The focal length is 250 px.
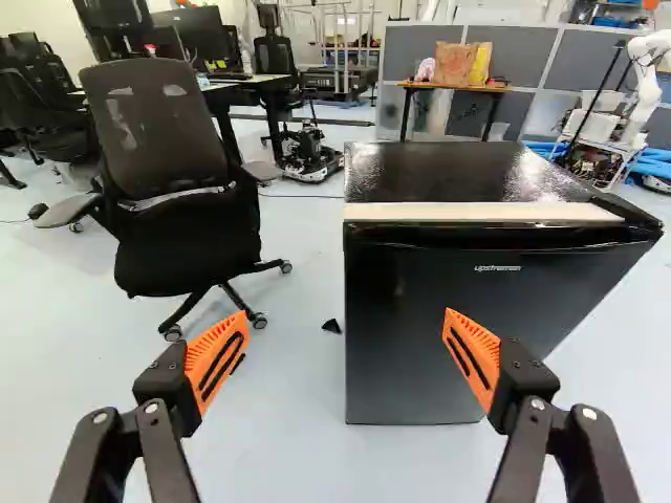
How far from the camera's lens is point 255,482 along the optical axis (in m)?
0.748

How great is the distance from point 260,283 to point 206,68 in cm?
164.4

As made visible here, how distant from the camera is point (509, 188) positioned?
424 millimetres

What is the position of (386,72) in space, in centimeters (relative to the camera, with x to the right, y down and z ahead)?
(45.7, -211.3, 276.6)

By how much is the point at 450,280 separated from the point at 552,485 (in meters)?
0.865

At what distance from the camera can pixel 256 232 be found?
2.897 ft

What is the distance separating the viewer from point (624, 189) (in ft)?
7.411

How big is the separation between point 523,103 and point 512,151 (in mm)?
2864

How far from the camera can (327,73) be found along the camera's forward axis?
5495 mm

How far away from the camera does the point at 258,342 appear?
1113 millimetres

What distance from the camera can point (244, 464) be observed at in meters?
0.781

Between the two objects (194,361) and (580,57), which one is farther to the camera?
(580,57)

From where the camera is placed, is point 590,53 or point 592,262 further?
point 590,53

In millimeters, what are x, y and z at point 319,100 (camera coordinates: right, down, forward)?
(-617, -3819, 5865)

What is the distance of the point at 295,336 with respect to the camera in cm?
113.0

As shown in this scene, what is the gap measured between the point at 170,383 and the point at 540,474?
0.148 metres

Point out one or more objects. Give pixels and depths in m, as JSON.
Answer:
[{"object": "black fridge", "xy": [414, 330], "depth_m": 0.471}]

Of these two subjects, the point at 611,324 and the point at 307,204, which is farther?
the point at 307,204
